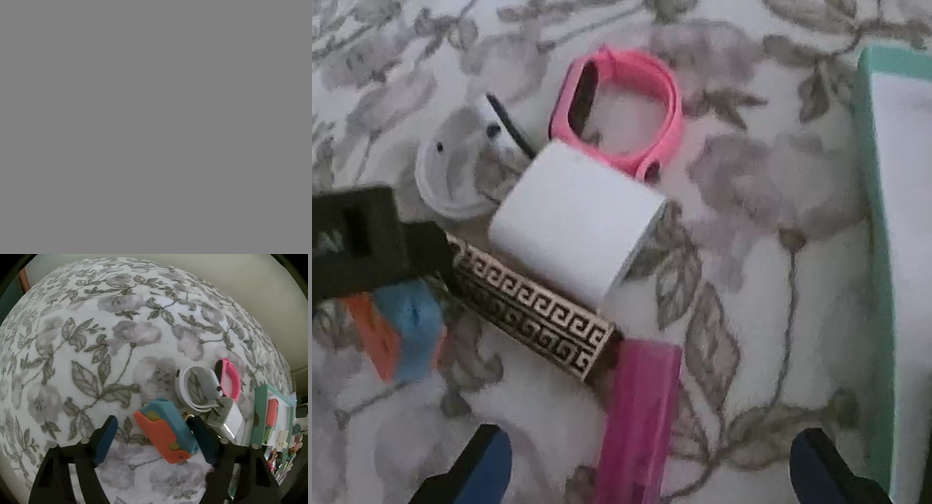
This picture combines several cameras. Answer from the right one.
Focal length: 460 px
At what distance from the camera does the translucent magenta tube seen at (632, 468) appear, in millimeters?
Around 119 mm.
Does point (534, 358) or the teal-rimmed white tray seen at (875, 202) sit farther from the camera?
Point (534, 358).
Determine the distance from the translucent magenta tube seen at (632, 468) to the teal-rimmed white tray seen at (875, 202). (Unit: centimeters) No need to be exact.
Around 11 cm.
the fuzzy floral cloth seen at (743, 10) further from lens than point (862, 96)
Yes.
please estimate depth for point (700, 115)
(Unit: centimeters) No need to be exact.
Around 18 cm.
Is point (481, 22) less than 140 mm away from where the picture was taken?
No.
